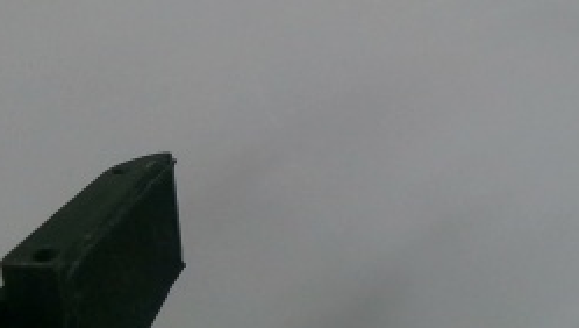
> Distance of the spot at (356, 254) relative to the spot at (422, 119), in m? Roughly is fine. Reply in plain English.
Estimated: 0.06 m.
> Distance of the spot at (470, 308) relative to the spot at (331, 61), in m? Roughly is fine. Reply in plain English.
Estimated: 0.12 m.
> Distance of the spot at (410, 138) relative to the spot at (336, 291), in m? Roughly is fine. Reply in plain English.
Estimated: 0.07 m.
